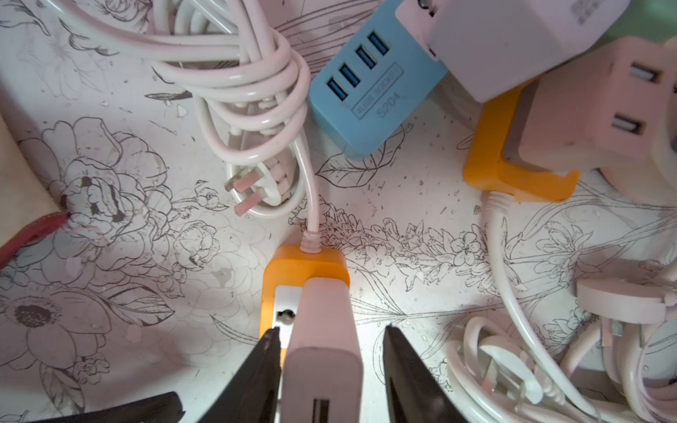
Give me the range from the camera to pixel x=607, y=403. 16.3 cm or so.
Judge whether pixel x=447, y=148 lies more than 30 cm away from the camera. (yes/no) no
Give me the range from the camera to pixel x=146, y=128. The depth is 15.5 cm.
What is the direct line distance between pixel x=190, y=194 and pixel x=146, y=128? About 4.8 cm, straight-line.
